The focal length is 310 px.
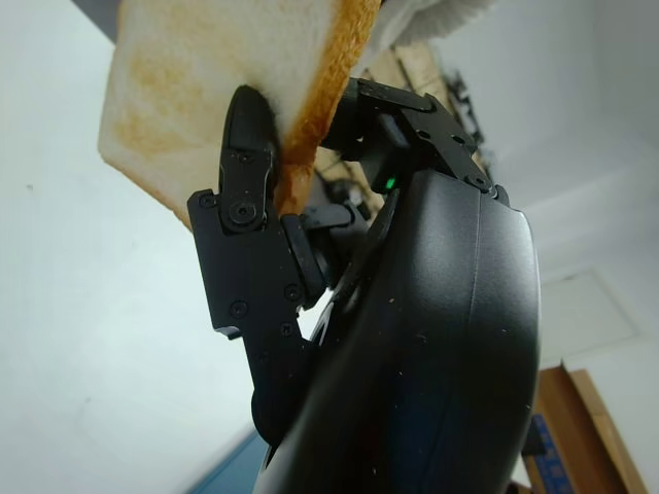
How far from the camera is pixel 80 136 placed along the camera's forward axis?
30.7 centimetres

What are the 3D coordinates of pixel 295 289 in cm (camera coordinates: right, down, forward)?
(-0.6, 1.1, 7.5)

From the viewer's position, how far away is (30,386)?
0.649 ft

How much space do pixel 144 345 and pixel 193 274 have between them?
0.099 meters

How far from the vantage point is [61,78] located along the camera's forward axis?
12.41 inches

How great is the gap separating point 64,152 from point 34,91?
6.7 centimetres

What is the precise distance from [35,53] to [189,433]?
0.399m

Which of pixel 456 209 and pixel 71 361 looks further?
pixel 71 361

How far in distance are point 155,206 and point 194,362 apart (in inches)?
6.99

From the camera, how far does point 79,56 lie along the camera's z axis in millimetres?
348

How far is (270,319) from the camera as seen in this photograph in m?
0.071

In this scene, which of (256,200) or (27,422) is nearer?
(256,200)

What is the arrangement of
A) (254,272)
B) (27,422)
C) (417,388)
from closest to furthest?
1. (417,388)
2. (254,272)
3. (27,422)

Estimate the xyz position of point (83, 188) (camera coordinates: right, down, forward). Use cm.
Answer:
(-22.0, -5.1, 28.7)

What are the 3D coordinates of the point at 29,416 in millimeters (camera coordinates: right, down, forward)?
(-185, 110, 191)

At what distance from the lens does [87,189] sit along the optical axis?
0.290 meters

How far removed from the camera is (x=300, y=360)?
0.068m

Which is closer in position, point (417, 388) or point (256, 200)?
point (417, 388)

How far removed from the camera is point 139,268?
301 mm

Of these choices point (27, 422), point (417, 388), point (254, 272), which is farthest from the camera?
point (27, 422)

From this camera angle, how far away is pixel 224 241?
0.076 meters

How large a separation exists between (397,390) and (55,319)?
0.898 feet

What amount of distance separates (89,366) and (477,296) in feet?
0.917
